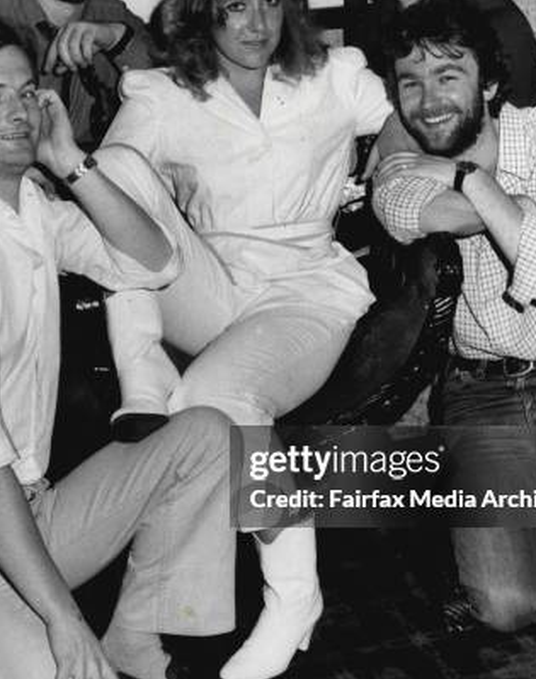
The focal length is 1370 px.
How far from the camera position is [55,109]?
2.57 metres

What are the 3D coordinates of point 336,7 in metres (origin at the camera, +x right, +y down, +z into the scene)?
(0.18, -0.90, 3.70)

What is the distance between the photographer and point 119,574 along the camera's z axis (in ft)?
9.54

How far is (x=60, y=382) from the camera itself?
283 cm

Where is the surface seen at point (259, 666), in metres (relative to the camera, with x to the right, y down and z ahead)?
(-0.02, 0.63, 2.67)

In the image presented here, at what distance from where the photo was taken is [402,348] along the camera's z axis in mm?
2770

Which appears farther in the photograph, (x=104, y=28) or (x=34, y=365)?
(x=104, y=28)

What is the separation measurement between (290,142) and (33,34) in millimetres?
724

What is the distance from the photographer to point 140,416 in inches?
102

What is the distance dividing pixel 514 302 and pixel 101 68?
113cm

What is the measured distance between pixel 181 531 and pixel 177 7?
1.17 m

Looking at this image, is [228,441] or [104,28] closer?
[228,441]

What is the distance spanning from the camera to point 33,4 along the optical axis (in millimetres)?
3256

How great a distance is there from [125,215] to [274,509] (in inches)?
24.8

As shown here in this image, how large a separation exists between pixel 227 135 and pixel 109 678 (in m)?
1.20

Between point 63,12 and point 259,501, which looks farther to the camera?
point 63,12

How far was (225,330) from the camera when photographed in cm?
285

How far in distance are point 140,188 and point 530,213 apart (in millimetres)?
788

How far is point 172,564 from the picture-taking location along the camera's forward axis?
2511mm

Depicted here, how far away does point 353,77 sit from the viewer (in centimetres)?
306

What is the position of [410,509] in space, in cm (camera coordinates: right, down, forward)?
(36, 43, 347)
